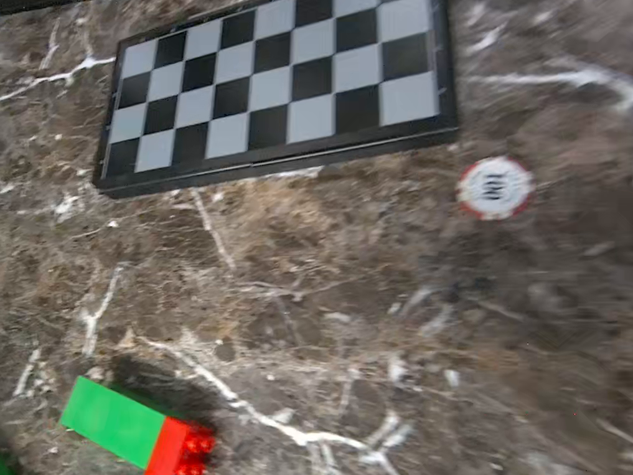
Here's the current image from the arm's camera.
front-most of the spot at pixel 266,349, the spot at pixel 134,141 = The spot at pixel 266,349
